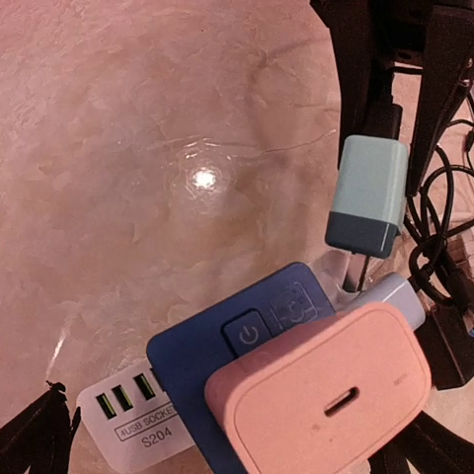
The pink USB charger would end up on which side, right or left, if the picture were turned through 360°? Right
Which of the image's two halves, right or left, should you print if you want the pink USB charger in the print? Right
